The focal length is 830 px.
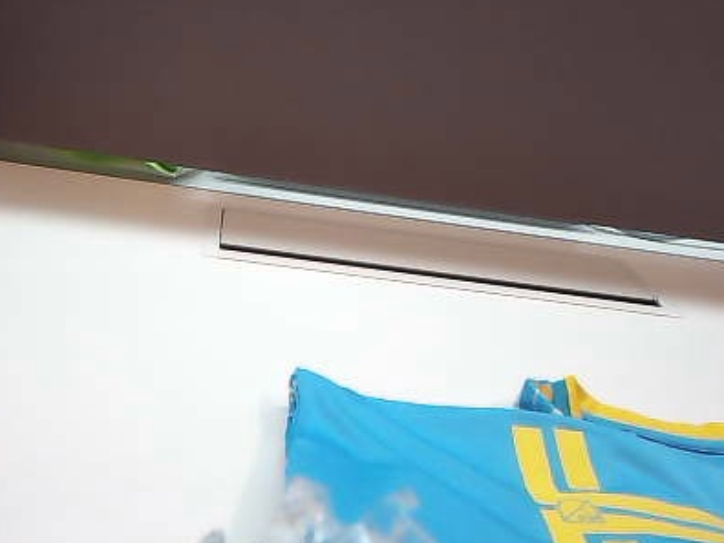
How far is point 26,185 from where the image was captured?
69.0 cm

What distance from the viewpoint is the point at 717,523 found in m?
0.415

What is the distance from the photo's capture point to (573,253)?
80.0 cm

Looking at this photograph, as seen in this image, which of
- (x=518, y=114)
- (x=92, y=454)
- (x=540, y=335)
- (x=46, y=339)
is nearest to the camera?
(x=92, y=454)

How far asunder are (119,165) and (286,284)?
261mm

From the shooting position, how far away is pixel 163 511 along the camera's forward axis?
37.0 centimetres

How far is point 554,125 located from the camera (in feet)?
2.516

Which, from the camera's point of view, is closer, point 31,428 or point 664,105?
point 31,428

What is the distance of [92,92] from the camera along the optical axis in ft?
2.370

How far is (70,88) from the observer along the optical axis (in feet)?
2.360

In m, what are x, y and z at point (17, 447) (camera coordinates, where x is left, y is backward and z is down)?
(0.163, -0.388, 0.083)

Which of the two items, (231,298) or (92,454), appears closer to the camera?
(92,454)

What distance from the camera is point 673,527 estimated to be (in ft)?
1.304

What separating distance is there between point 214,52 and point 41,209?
20.0 centimetres

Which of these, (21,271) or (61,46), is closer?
(21,271)

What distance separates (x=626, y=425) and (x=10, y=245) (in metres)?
0.429

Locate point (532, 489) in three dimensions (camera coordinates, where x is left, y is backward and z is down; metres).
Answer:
(-0.083, -0.413, 0.106)

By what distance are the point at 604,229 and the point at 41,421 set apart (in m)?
0.622

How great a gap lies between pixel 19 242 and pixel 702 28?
59.0 centimetres

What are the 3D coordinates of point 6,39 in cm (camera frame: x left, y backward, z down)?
(30.4, -69.2, -19.9)

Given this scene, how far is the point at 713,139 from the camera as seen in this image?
0.788 metres

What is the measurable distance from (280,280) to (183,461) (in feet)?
0.758

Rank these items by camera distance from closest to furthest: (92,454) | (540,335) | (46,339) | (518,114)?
(92,454) → (46,339) → (540,335) → (518,114)
